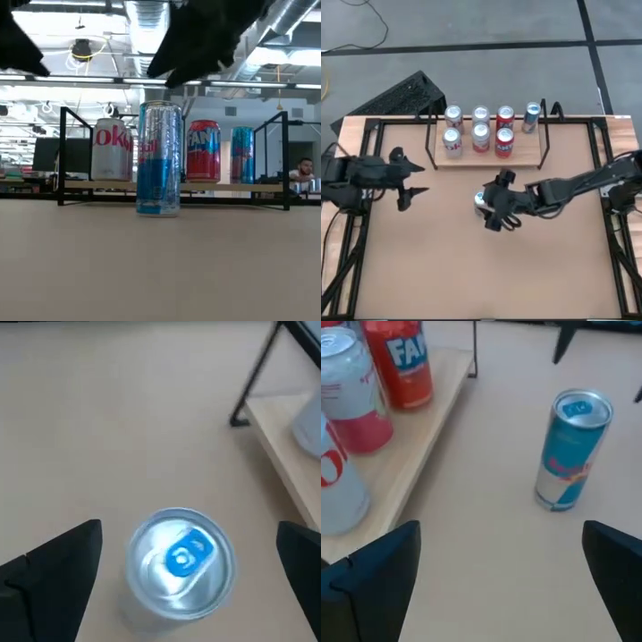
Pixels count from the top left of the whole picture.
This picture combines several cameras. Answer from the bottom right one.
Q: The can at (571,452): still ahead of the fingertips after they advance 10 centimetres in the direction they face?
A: yep
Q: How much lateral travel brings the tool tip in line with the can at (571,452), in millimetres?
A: right: 77 millimetres
